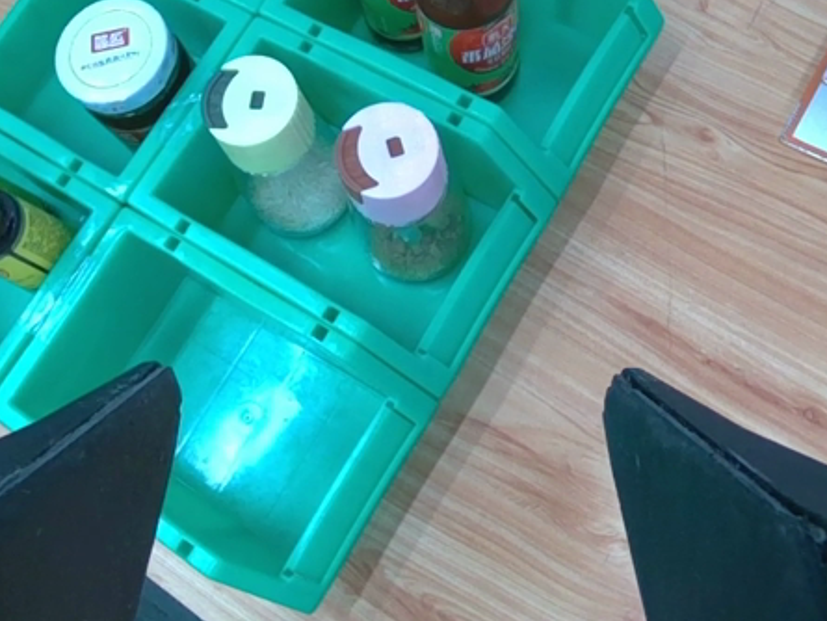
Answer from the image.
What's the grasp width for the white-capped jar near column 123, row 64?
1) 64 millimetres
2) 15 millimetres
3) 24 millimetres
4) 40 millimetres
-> 1
